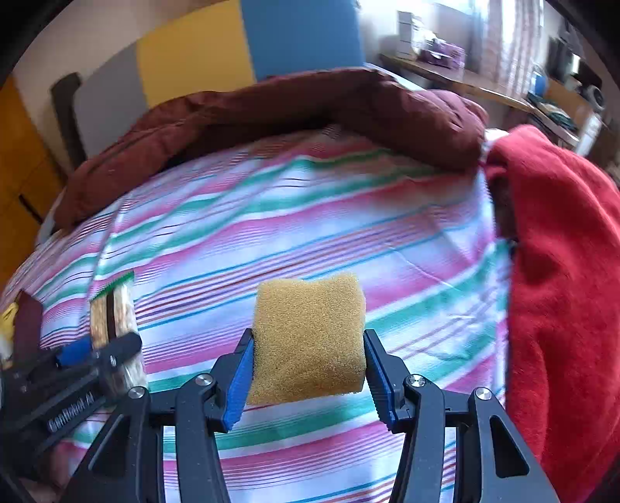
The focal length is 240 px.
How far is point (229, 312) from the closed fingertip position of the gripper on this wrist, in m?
0.069

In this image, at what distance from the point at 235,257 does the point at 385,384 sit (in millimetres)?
152

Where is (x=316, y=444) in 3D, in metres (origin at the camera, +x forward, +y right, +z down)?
(0.114, 0.004, 0.103)

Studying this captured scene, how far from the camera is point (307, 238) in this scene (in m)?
0.194

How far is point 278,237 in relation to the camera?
19.7 centimetres

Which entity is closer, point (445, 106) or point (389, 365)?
point (389, 365)

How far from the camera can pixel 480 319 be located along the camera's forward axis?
0.442ft

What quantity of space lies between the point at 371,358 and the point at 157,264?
0.655 ft

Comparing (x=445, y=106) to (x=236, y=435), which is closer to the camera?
(x=236, y=435)

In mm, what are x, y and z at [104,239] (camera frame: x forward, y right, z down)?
(228, -271, -42)

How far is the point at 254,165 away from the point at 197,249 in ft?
0.399

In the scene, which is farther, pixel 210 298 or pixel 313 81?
pixel 313 81

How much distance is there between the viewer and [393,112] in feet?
0.622

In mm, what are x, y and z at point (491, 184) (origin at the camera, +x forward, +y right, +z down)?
(186, 196, -92)

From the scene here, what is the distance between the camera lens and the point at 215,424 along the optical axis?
60 millimetres

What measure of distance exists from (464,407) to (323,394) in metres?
0.063

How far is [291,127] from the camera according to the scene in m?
0.283

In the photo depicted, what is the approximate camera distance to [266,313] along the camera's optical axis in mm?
114

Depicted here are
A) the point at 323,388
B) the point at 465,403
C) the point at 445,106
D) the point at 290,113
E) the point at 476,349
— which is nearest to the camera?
the point at 465,403

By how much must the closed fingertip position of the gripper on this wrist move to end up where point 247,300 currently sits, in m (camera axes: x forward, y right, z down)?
(0.040, -0.046, -0.015)

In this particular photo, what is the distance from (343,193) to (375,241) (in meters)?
0.063

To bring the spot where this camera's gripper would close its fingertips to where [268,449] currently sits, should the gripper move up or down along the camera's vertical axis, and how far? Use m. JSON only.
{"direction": "down", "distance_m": 0.072}

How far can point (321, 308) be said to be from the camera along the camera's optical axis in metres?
0.112

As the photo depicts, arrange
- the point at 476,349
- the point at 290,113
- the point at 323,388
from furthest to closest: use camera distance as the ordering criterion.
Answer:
the point at 290,113
the point at 476,349
the point at 323,388

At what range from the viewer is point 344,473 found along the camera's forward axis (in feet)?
0.331

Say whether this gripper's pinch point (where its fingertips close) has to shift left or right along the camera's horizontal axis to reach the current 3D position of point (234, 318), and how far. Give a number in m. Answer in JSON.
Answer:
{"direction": "left", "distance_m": 0.054}

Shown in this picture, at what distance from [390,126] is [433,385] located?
9.60 inches
